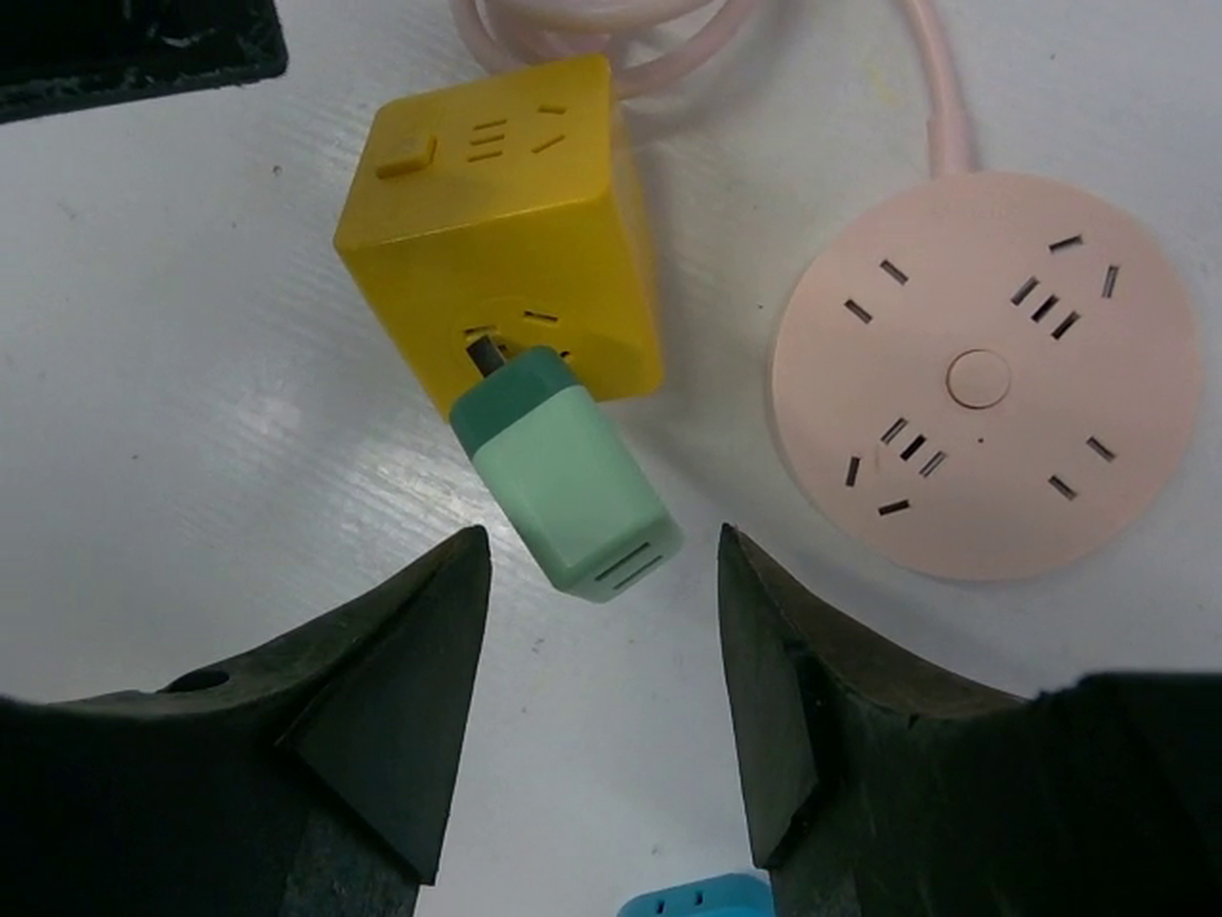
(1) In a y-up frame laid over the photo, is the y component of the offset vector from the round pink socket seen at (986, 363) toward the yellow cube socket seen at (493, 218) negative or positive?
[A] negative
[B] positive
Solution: [B] positive
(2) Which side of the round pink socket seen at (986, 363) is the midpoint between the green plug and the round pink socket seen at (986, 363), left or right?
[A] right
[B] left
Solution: [B] left
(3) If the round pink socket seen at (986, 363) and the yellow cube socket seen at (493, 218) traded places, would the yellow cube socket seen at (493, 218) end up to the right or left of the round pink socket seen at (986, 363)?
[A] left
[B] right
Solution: [B] right
